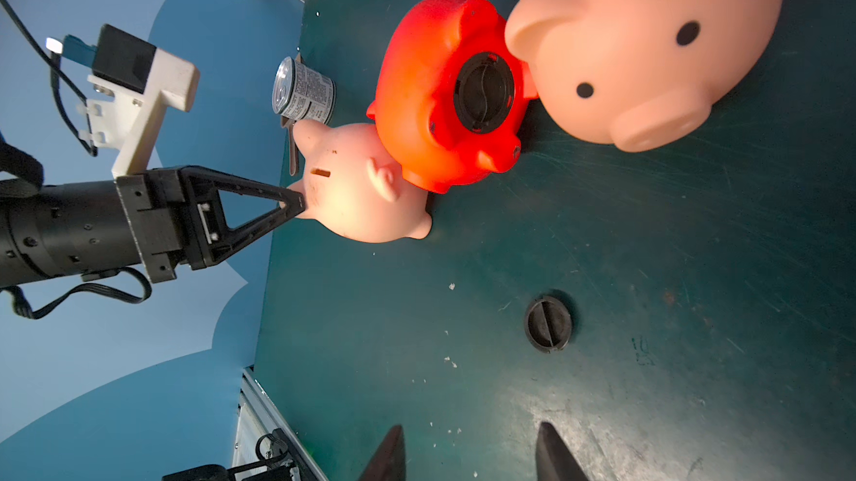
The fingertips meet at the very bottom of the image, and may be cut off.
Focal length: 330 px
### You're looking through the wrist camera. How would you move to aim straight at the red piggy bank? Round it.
left: 1 cm and up: 9 cm

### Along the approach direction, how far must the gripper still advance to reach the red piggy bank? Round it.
16 cm

